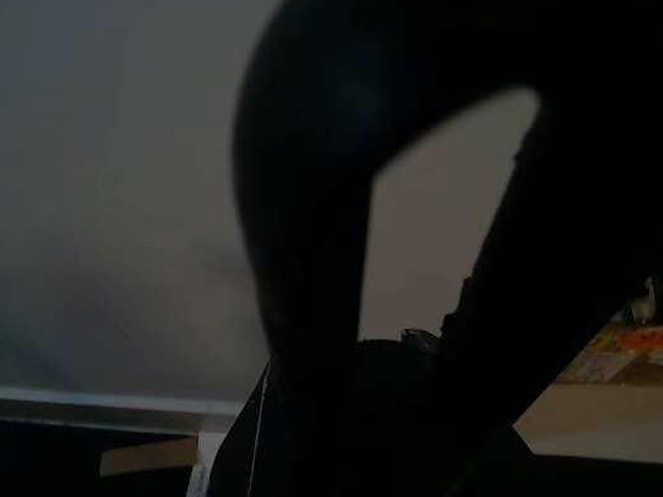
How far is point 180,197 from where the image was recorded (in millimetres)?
362

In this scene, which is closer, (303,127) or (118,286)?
(303,127)

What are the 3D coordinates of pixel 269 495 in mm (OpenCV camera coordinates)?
(-8, 32, 65)

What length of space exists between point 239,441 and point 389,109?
52 mm

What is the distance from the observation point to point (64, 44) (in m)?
0.274

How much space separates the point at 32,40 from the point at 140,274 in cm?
21.3

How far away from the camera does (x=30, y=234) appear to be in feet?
1.316

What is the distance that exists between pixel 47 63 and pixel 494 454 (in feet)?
1.017

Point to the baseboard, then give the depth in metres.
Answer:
(64, 399), 0.662 metres

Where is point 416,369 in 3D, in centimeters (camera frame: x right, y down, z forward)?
(1.1, 1.6, 6.6)

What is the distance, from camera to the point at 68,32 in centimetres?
26.9

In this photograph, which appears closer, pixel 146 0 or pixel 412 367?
pixel 412 367

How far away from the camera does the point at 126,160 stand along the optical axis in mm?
337

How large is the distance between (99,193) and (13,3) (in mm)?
137

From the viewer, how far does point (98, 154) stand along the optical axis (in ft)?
1.099

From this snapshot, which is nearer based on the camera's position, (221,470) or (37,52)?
(221,470)

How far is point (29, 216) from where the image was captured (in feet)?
1.263

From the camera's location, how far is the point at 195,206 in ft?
1.207
